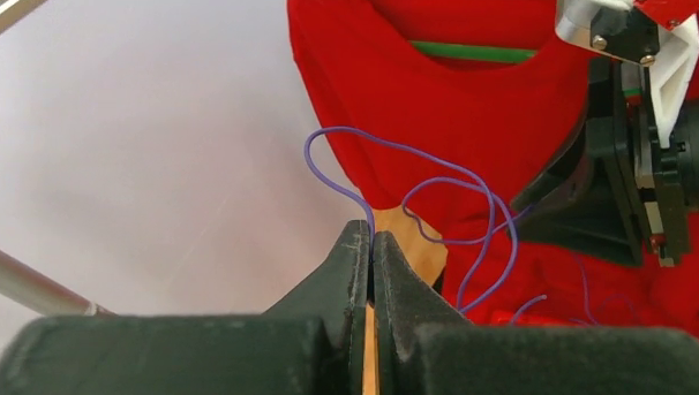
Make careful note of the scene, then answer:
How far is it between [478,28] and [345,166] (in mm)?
321

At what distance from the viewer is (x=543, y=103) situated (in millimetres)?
365

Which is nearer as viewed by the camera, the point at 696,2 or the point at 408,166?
the point at 696,2

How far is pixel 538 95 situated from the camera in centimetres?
36.0

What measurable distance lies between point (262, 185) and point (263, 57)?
16.3 centimetres

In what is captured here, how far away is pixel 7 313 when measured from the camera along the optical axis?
0.443m

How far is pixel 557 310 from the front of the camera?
553 millimetres

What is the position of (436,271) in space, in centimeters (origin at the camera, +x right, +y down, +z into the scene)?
(12.0, 10.0, 68.0)

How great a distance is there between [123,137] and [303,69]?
7.53 inches

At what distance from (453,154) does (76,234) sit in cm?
37.0

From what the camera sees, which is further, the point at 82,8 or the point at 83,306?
the point at 82,8

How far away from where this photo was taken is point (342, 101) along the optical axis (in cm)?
51.9

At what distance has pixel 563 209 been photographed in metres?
0.261

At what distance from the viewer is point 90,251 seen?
48.9cm

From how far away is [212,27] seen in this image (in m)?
0.564

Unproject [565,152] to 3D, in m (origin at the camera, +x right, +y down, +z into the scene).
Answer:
(0.124, -0.026, 0.277)

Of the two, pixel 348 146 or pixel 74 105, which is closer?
pixel 74 105
